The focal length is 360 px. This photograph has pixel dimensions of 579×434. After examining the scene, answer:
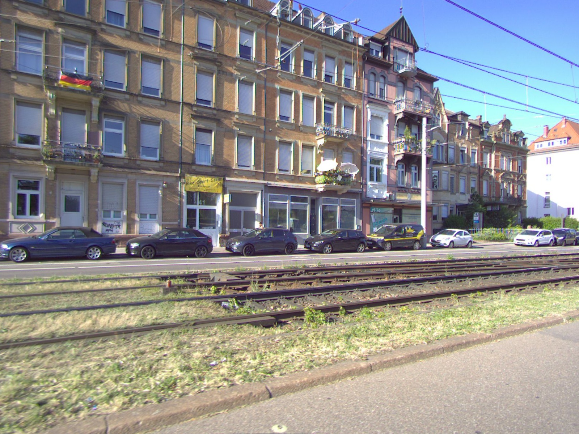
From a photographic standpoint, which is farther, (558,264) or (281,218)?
(281,218)

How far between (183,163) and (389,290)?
55.6 ft

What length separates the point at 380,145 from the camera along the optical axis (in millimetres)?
31292

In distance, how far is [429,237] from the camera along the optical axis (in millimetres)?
29823

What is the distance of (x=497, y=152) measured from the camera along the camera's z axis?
170 feet

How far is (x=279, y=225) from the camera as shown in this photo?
104ft

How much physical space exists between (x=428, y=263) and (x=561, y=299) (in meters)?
6.12

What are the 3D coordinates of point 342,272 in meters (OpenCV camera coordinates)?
(1.44, 1.46, 9.86)

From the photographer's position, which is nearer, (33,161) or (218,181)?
(33,161)

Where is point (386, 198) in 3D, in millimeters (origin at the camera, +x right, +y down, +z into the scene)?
(7967, -1472, 29974)

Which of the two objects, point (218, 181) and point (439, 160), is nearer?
point (218, 181)

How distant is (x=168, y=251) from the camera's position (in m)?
17.0

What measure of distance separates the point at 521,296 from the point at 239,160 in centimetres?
1932

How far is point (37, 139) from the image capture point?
17899mm

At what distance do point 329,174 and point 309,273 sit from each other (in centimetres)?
1694

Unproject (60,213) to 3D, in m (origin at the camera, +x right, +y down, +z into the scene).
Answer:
(-12.61, -0.17, 18.99)

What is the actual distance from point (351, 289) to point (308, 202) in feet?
68.0

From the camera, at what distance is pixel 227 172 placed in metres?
23.4

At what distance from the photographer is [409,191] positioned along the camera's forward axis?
33.2 meters

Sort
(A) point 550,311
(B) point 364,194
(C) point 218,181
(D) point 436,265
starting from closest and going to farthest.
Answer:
(A) point 550,311
(D) point 436,265
(C) point 218,181
(B) point 364,194

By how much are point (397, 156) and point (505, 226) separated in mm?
22120

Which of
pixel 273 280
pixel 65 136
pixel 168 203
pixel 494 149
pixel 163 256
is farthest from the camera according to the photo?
pixel 494 149

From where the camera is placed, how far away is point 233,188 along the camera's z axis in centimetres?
2373
